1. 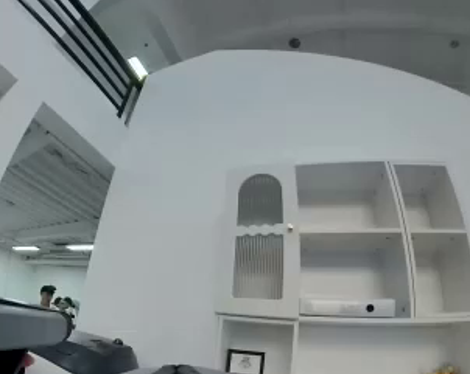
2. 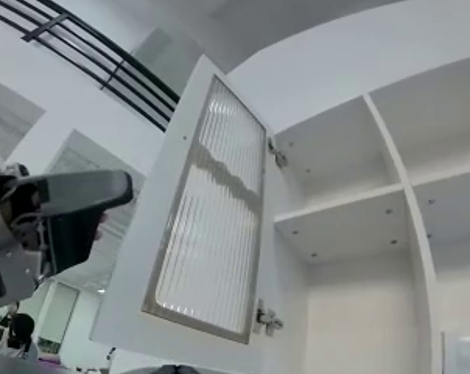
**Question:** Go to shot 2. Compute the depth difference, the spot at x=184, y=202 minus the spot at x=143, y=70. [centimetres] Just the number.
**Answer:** -194.9

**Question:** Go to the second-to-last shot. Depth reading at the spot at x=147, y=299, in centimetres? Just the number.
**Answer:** 110.3

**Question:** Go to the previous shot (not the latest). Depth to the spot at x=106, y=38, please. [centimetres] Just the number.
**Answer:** 211.5

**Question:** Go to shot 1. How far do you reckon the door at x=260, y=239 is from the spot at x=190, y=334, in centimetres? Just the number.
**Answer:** 58.5

